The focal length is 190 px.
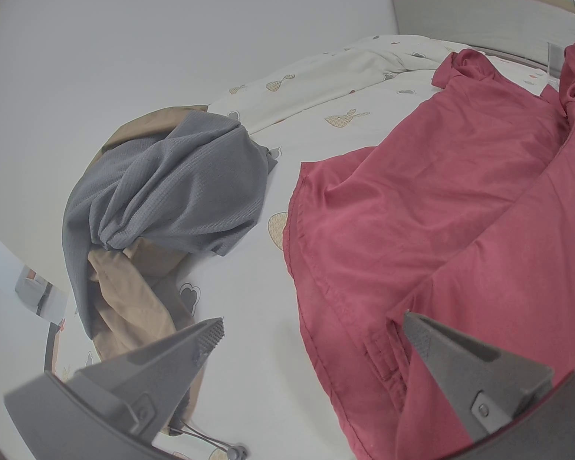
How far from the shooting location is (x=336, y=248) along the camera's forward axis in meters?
0.152

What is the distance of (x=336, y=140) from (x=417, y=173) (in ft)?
0.521

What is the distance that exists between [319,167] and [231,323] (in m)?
0.202

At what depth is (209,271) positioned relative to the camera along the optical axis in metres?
0.213

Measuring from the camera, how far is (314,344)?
0.120 m

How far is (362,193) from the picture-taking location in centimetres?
16.3

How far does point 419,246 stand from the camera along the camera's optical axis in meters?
0.124

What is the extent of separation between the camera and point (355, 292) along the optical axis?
12.7 centimetres

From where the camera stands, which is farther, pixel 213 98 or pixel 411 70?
pixel 213 98

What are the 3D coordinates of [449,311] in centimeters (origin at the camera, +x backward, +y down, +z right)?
(-9.0, 5.3, 10.0)

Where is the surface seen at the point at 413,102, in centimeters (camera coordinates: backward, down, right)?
(-28.0, -25.2, 24.3)

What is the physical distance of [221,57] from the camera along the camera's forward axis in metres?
0.625

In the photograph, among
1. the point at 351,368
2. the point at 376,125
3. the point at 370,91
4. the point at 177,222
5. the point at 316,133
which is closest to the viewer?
the point at 351,368

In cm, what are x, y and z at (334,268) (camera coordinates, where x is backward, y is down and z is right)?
(-14.4, 3.0, 3.6)

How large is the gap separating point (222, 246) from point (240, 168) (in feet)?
0.306

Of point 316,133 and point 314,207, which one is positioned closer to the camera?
point 314,207

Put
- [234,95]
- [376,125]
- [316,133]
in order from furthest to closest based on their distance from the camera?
[234,95], [316,133], [376,125]

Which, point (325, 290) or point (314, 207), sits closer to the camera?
point (325, 290)

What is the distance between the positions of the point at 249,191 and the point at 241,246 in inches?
2.68

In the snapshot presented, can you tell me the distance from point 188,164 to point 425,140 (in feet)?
0.832

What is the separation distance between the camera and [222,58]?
2.058 feet

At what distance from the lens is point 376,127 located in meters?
0.265

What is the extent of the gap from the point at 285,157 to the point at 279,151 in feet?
0.093
